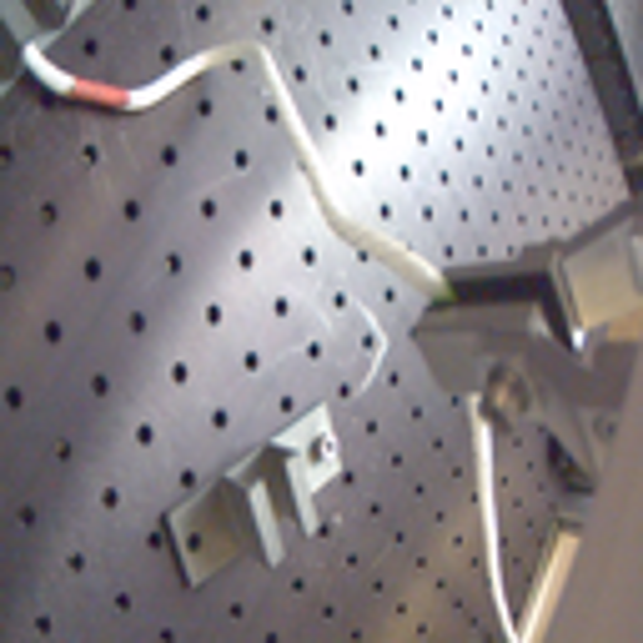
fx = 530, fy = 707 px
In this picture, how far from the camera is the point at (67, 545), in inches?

7.6 in

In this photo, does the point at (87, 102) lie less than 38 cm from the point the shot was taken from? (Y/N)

Y

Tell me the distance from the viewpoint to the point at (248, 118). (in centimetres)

24.2 cm

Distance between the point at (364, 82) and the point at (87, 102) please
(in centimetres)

15.2 cm

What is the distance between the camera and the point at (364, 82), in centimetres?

28.5 cm

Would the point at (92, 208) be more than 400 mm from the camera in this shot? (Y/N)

N

